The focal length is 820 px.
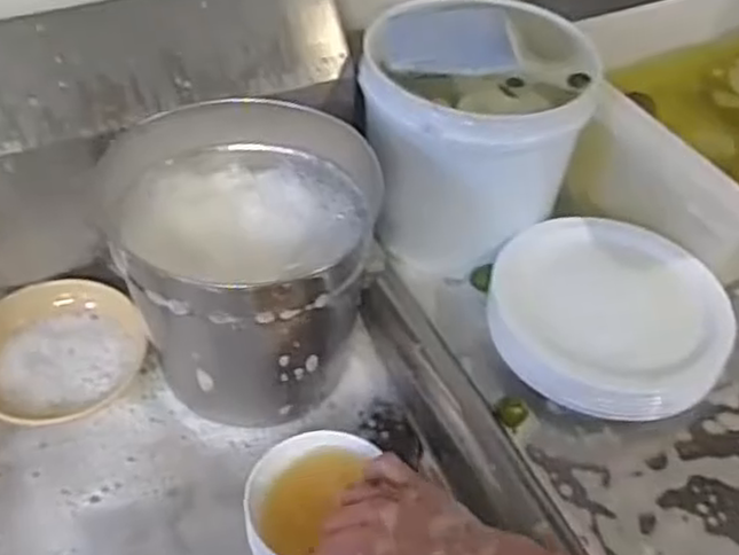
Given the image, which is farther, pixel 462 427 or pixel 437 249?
pixel 437 249

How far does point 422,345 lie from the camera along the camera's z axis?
0.669 meters

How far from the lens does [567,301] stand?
671mm

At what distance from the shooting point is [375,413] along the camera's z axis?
688 mm

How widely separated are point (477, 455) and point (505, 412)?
42mm

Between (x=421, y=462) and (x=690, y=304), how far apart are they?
253 millimetres

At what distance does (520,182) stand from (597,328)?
138 millimetres

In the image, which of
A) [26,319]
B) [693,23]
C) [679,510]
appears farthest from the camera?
[693,23]

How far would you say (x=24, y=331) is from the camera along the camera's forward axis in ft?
2.248

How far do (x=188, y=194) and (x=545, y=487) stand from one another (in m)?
0.355

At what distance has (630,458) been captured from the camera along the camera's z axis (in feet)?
2.048

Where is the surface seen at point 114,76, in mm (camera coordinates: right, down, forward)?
(-199, -157, 630)

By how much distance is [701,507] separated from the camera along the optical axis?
600mm

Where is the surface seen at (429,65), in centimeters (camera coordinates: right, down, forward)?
(4.8, -17.2, 66.8)

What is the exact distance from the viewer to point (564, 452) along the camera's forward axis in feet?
2.050

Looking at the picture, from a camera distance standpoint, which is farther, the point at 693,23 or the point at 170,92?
the point at 693,23

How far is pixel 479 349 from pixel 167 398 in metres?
0.266

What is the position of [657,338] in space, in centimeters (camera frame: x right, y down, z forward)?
(22.5, 4.8, 65.0)

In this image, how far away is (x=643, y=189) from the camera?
0.719m

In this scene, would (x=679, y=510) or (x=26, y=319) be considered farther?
(x=26, y=319)

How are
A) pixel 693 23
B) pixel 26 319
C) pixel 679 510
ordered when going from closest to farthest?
1. pixel 679 510
2. pixel 26 319
3. pixel 693 23

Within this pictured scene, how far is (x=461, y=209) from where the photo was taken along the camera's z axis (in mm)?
723

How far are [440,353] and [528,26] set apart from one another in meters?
0.289
